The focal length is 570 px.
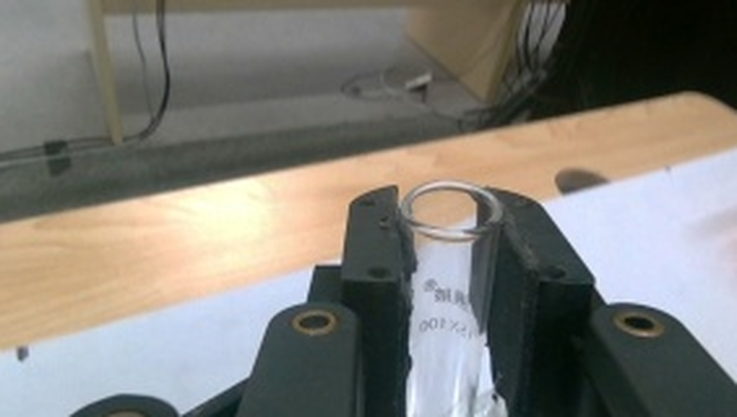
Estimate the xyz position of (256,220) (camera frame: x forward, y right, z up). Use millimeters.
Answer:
(326, -64, -7)

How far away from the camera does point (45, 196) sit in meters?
1.287

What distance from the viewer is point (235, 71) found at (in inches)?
73.19

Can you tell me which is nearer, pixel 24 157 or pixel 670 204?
pixel 670 204

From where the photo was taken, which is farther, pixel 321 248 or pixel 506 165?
pixel 506 165

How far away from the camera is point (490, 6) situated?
1.724 metres

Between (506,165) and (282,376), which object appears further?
(506,165)

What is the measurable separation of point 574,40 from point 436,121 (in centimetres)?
52.6

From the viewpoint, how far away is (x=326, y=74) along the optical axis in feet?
6.345

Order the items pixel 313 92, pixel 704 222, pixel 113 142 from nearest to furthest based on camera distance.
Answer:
pixel 704 222 < pixel 113 142 < pixel 313 92

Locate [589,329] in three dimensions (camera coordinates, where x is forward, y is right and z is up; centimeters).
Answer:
(7.3, 2.9, -1.6)

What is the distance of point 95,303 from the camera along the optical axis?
266mm

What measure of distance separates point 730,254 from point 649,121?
7.77 inches

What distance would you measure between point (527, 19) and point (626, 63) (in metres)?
0.448

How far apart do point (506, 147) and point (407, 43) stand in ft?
6.244

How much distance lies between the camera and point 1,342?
0.243 m

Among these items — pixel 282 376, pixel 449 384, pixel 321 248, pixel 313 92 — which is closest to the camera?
pixel 282 376

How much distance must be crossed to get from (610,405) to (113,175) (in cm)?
146.0

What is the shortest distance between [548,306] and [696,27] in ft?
4.459

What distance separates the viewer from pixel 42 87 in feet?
5.374

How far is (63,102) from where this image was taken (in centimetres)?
159.0

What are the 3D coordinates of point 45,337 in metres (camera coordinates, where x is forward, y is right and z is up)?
(0.248, -0.142, -0.057)

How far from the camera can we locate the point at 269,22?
7.247 feet
